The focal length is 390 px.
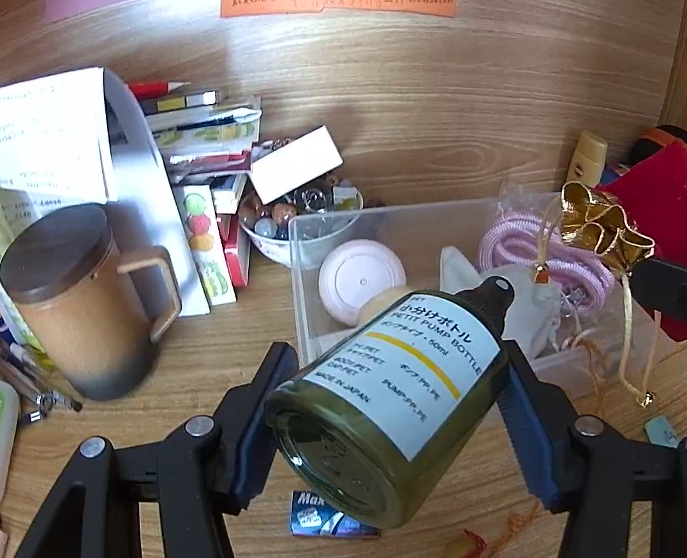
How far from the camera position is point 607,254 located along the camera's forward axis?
0.116 metres

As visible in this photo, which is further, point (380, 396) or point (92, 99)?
point (92, 99)

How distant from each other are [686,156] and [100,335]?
318 mm

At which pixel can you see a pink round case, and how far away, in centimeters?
(361, 278), 26.5 centimeters

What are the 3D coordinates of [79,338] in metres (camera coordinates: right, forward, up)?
(-0.166, 0.202, -0.039)

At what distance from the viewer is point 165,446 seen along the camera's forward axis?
7.2 cm

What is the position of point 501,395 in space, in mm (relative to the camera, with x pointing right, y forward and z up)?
(42, 98, -33)

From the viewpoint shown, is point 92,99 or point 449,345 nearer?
point 449,345

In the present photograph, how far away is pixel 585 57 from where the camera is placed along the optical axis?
0.314 metres

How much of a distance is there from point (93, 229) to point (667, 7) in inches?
24.06

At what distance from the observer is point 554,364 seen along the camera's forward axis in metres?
0.178

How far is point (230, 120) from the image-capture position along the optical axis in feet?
0.873

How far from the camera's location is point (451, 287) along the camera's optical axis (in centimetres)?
26.4

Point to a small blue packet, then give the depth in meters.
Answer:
(326, 520), 0.185 meters

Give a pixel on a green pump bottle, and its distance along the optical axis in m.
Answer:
(390,405), 0.071 m

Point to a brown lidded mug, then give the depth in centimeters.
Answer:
(83, 302), 19.5 centimeters

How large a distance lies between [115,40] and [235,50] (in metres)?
0.118

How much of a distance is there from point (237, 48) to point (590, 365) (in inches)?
14.14

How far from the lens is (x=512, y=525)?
0.580 ft

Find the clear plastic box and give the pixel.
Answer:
[332, 220]

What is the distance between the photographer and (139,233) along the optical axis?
0.252 metres

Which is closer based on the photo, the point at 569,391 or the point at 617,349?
the point at 617,349
